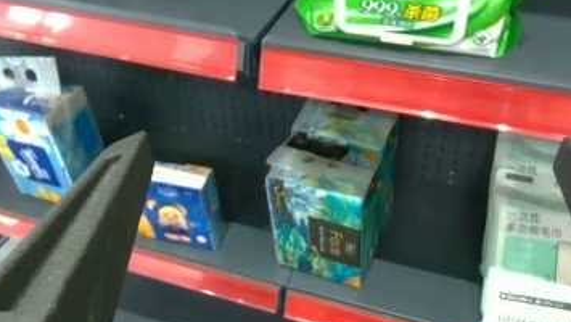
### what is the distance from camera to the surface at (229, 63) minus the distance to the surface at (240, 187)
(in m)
-0.387 metres

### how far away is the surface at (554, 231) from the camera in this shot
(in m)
0.686 metres

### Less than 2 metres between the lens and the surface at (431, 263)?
yes

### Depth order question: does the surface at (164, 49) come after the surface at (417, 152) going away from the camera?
no

